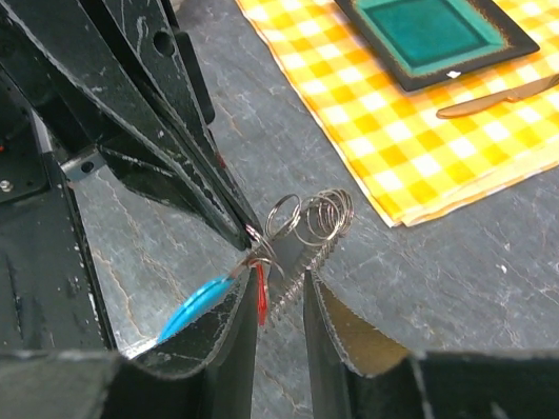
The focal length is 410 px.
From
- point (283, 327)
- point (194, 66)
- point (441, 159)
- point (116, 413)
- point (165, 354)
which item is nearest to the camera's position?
point (116, 413)

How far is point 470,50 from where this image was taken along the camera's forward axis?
522mm

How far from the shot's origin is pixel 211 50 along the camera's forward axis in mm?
527

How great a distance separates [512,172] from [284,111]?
0.259 metres

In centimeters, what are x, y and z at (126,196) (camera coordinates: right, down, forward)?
(-15.2, -1.3, 41.4)

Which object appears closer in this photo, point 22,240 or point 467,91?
point 22,240

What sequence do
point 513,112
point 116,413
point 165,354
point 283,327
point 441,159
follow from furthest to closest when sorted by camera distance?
point 513,112 > point 441,159 > point 283,327 > point 165,354 > point 116,413

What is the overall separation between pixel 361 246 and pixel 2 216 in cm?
34.5

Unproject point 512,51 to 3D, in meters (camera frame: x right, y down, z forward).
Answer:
(0.294, -0.200, 0.517)

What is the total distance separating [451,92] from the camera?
0.496 m

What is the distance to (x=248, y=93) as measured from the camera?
49.0 cm

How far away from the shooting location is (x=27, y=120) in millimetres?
445

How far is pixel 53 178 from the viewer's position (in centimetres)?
41.9

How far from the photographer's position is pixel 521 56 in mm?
513

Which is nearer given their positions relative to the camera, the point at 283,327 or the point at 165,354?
the point at 165,354

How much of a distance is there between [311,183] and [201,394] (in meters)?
0.375

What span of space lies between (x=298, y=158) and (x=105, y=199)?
20.1cm

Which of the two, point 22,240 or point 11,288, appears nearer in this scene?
point 11,288

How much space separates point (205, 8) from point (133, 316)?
0.424 meters

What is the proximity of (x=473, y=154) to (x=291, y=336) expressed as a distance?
11.14 inches

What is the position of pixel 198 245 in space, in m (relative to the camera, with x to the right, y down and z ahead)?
(-0.076, 0.034, 0.389)

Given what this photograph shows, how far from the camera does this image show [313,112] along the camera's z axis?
0.474 m

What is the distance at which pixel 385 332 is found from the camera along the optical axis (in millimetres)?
352
